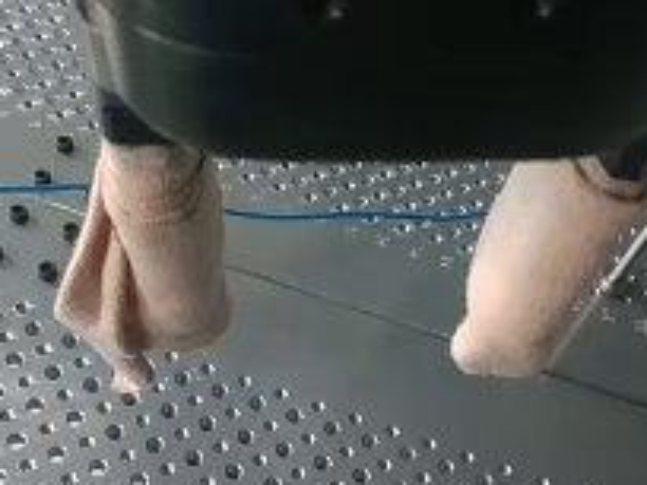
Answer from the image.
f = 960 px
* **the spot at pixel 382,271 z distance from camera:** 0.559 metres
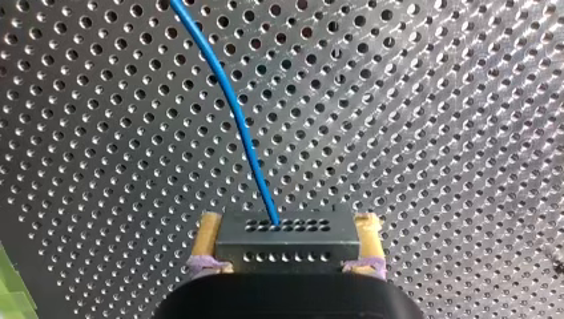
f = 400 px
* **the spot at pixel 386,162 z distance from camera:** 0.352 metres
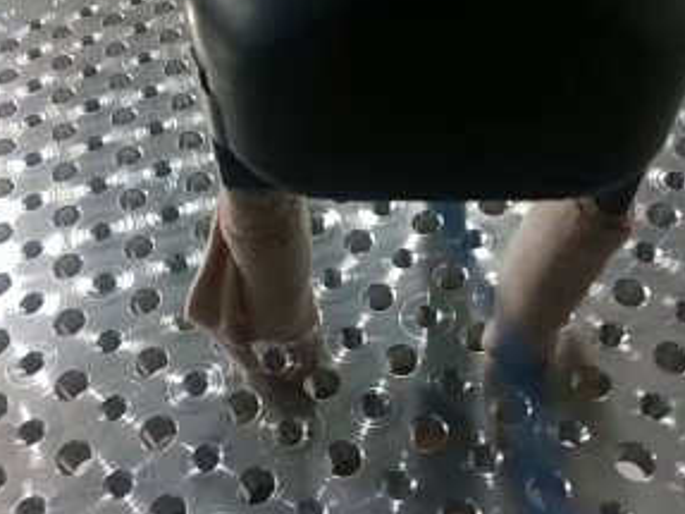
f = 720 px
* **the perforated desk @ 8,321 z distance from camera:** 0.199 metres
